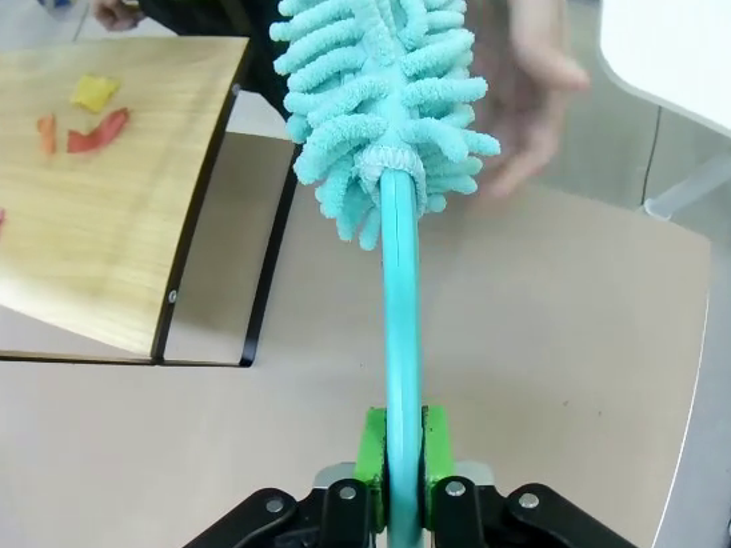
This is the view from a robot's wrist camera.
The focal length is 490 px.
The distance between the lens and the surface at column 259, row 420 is 39.5 centimeters.
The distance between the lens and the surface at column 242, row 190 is 43.7 centimeters.
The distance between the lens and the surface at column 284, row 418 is 39.1 centimeters.
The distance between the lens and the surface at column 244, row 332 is 41.2 centimeters.
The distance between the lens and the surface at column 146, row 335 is 25.3 centimeters.
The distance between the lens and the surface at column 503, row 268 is 37.7 centimeters.
